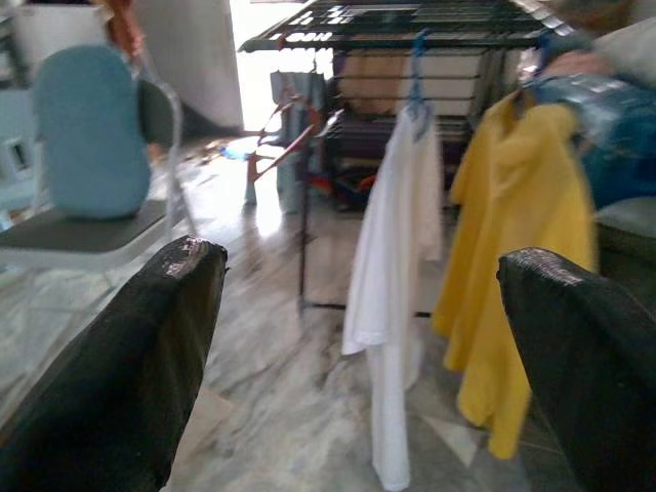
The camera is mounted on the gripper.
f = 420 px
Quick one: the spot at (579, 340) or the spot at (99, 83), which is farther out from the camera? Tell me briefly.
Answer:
The spot at (99, 83), I'd say.
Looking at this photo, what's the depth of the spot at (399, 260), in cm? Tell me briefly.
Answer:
61.0 centimetres or so.
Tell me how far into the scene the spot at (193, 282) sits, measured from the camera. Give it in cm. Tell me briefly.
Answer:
Close to 7.7 centimetres.
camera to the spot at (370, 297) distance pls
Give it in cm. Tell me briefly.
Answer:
Depth: 59.5 centimetres.
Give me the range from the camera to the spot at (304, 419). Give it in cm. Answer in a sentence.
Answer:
It's 95.8 centimetres away.
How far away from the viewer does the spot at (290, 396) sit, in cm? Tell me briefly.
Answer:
101.7 centimetres from the camera.
